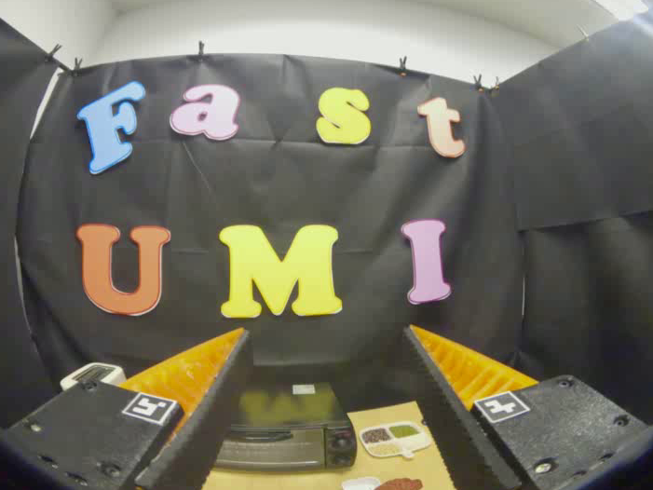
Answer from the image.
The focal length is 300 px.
> In this picture, how far from the camera is the point at x=289, y=421? [millimetres] A rough figure will do. Say it as you would aloud.
Four hundred seventy-four millimetres.
> Let me check the distance from the point at x=296, y=184 to the point at x=401, y=129. [millimetres] A rough figure will do. Say it as you would aloud.
Four hundred sixty-two millimetres.
> Would you say the point at x=91, y=176 or the point at x=524, y=75 is farther from the camera?
The point at x=524, y=75.
> Depth of the point at x=401, y=129 from the viewer? [millimetres] A rough figure will do. Say it as you would aloud.
Nine hundred seventy-nine millimetres.
> Find the depth of the point at x=573, y=278. [millimetres] A rough figure will do. Say it as you would aloud.
Seven hundred forty-nine millimetres.
> Along the viewing direction, how far away is the point at x=296, y=184? [millimetres] A rough figure will do. Say it as you would aloud.
Eight hundred eighty-three millimetres.
